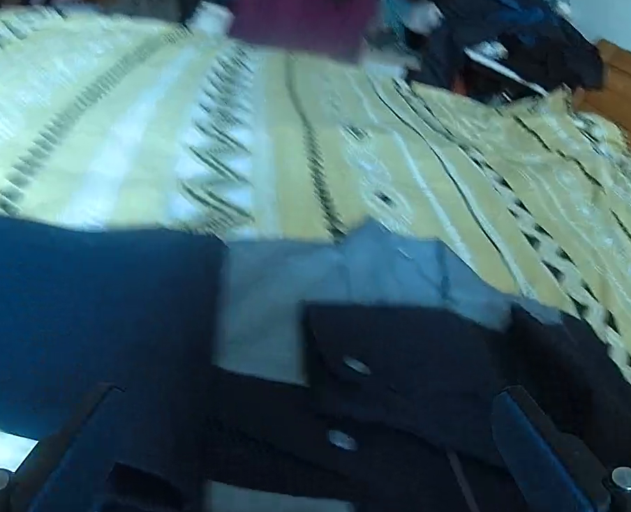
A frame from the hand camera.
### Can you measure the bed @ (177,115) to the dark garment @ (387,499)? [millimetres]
About 521 mm

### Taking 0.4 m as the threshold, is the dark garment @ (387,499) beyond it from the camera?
No

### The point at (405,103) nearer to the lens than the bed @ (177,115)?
No

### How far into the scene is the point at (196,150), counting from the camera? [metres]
About 0.485 m

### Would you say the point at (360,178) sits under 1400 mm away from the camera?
Yes

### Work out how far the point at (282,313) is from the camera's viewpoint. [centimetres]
About 31.5 cm

